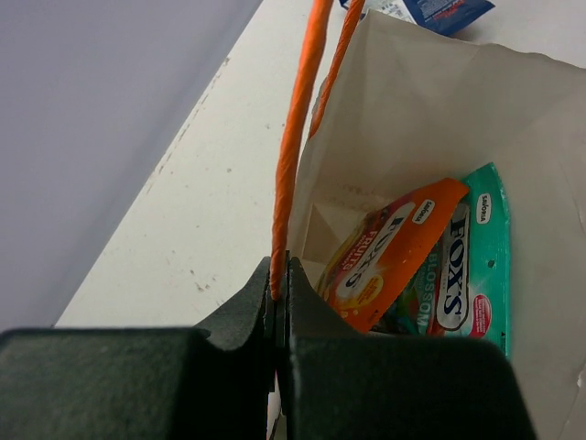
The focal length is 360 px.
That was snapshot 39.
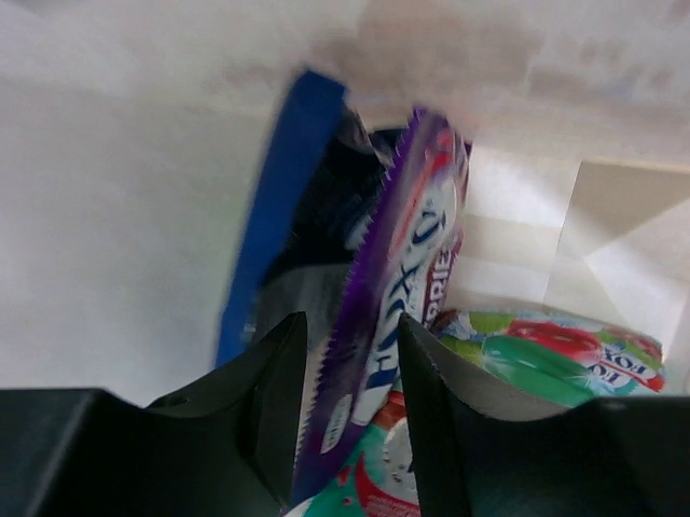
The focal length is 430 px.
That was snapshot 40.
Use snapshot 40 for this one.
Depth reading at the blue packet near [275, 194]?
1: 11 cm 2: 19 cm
1
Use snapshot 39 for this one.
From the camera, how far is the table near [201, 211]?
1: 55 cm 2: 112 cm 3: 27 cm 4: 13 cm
1
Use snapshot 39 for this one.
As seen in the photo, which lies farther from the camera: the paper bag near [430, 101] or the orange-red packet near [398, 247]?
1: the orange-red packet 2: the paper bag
1
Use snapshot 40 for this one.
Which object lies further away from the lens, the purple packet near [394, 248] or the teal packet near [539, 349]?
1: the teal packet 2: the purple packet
1
